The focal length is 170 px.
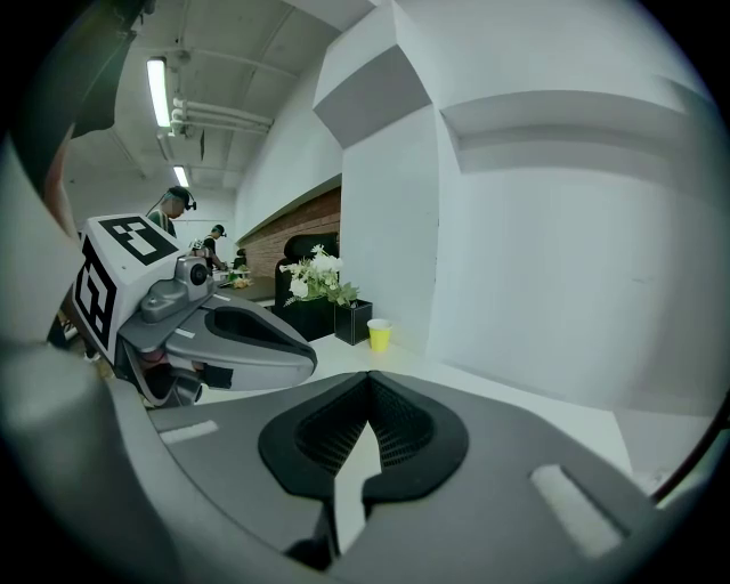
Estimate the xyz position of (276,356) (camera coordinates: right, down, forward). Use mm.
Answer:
(-61, 45, 102)

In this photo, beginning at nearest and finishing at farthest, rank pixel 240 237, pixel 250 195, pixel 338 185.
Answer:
pixel 338 185 < pixel 250 195 < pixel 240 237

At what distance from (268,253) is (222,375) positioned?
233.6 centimetres

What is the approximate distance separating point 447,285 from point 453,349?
266 mm

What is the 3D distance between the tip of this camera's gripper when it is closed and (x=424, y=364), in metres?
0.37

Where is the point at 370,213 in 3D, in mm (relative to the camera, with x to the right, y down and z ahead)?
(7, -244, 531)

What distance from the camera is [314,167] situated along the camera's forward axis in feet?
2.81

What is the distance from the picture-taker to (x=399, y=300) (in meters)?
0.48

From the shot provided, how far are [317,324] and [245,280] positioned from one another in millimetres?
978

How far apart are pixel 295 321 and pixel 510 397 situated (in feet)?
3.29

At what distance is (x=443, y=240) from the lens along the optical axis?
1.323ft

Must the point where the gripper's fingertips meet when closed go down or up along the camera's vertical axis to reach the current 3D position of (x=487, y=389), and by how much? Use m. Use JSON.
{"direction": "down", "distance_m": 0.169}

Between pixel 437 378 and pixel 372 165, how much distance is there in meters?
0.65

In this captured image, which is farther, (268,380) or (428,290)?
(428,290)

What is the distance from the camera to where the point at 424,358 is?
0.43 m

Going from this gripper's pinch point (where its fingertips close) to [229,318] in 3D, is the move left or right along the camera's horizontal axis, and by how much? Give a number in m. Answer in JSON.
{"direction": "left", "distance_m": 0.111}

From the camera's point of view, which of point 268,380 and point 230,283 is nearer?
point 268,380

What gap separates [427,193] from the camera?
1.280 ft

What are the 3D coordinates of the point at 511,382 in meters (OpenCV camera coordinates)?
(0.472, 0.308, 0.425)

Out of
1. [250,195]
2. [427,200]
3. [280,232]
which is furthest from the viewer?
[250,195]

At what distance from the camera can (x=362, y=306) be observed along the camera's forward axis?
1.652 feet

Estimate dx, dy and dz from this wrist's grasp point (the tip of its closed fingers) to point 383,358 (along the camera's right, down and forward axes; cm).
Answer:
(4.9, 13.2, 32.9)

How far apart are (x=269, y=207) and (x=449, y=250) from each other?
5.666ft

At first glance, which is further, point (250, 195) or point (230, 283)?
point (250, 195)

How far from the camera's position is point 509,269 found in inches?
16.51

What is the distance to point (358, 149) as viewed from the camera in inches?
21.01

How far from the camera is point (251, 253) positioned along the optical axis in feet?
9.31
